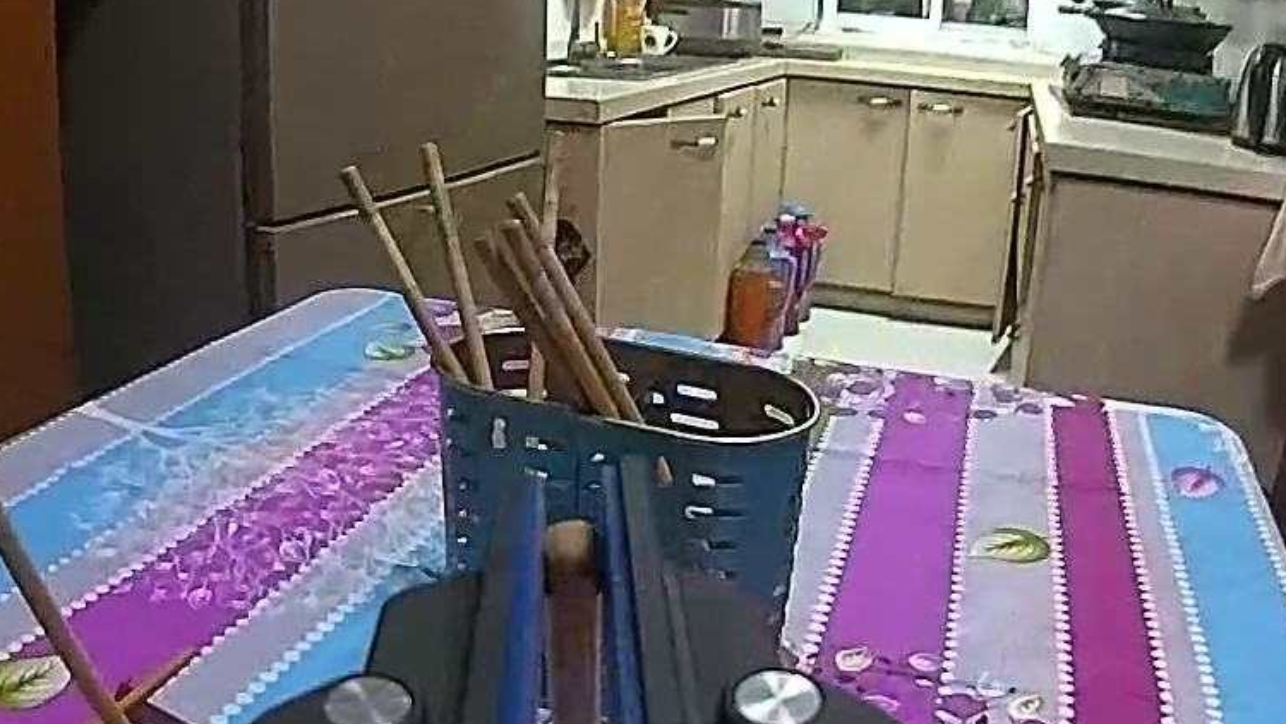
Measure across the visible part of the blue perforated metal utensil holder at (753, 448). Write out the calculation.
Actual size: about 13.9 cm
Edges: (441, 439), (800, 496)
Size in pixels = sqrt((800 - 441)^2 + (496 - 439)^2) = 363 px
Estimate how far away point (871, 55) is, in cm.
327.1
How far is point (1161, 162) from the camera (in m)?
1.53
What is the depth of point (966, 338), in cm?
304.2
